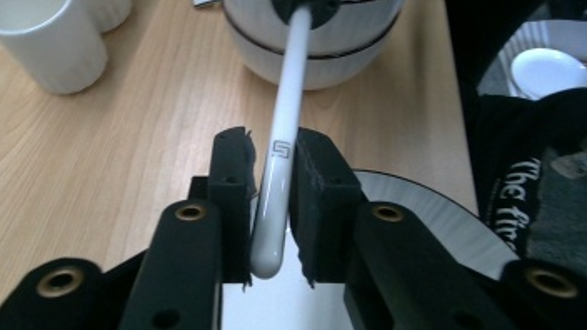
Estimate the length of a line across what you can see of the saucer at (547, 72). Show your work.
Real span ≈ 20.0 cm
Opposite edges: (514, 79), (579, 63)
Span in pixels = √((579 − 514)² + (79 − 63)²) = 67 px
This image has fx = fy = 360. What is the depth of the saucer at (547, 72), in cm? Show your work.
Depth = focal length × real span ÷ span in pixels = 360 × 20.0 ÷ 67 = 107.5 cm
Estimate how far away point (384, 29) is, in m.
0.207
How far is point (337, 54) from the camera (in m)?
0.210
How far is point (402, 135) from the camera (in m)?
0.253
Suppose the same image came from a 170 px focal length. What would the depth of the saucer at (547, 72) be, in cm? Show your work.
Depth = focal length × real span ÷ span in pixels = 170 × 20.0 ÷ 67 = 50.7 cm
